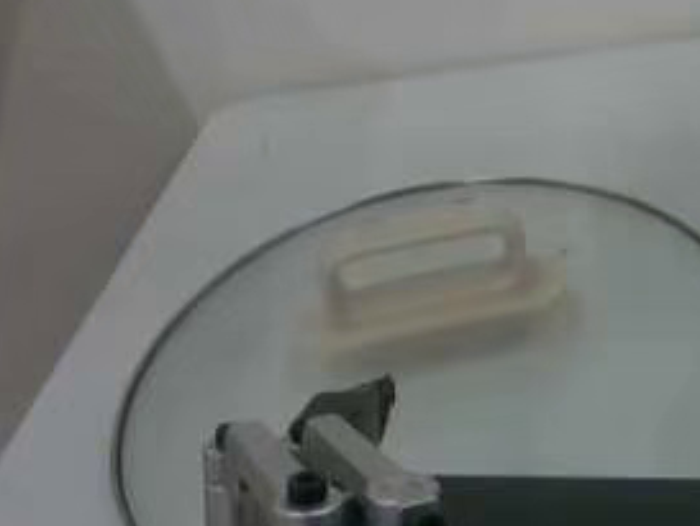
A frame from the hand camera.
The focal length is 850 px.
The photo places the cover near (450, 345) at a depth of 38 centimetres.
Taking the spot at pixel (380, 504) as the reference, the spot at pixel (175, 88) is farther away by 54 centimetres.
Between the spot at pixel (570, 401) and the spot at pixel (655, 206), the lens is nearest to the spot at pixel (570, 401).
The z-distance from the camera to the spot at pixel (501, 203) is 46 centimetres.
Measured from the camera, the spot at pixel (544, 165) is 49 centimetres away.
